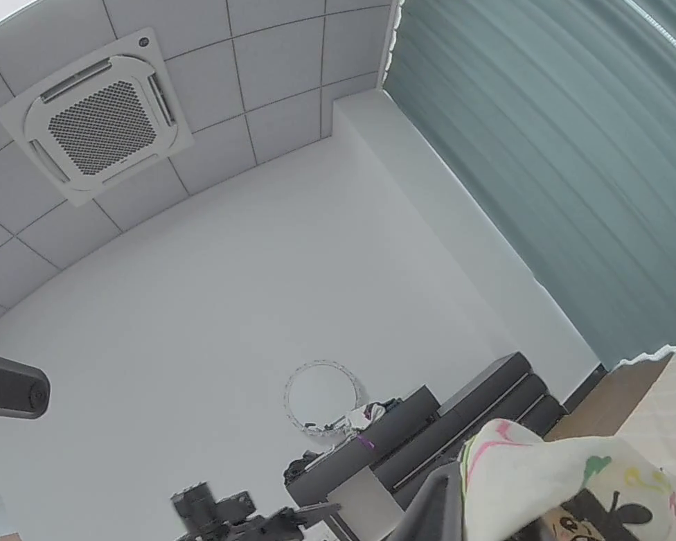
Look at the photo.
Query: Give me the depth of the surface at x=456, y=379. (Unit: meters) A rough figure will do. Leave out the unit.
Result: 2.36
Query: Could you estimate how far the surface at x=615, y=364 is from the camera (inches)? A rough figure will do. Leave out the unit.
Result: 73
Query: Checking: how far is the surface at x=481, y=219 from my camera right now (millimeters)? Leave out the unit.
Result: 2415
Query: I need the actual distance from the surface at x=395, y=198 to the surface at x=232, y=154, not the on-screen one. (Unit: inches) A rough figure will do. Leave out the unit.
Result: 52
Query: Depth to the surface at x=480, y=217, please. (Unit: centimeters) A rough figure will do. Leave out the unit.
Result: 242
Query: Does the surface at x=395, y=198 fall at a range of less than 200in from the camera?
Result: yep
